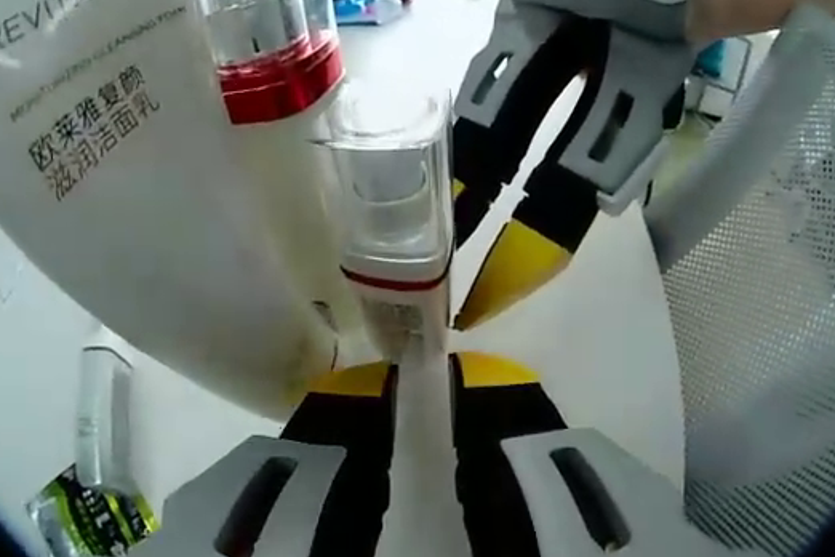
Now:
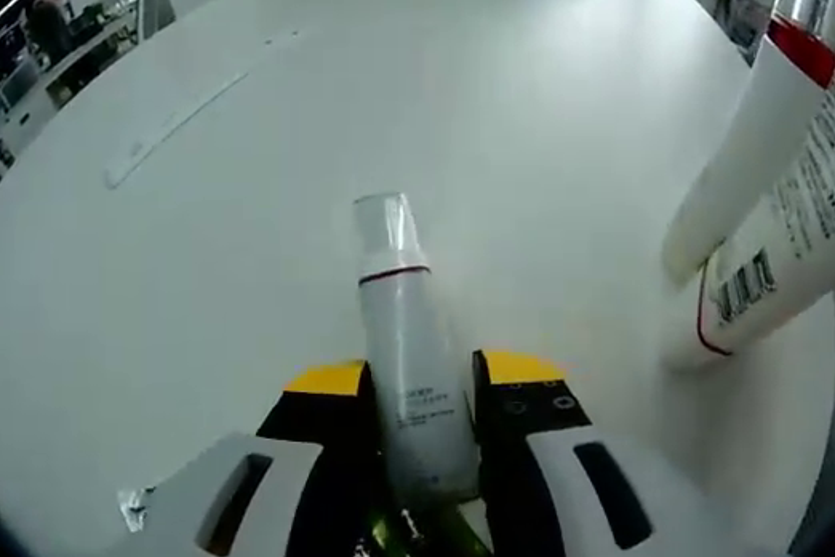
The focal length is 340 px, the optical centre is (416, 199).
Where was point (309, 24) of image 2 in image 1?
hidden
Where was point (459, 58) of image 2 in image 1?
hidden
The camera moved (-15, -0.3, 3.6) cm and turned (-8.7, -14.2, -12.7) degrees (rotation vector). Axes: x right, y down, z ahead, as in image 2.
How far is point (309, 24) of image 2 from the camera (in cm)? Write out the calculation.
In image 1: hidden, so can't triangulate
Estimated depth ~ 38.0 cm
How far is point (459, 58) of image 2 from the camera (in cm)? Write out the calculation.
In image 1: hidden, so can't triangulate
Estimated depth ~ 28.1 cm
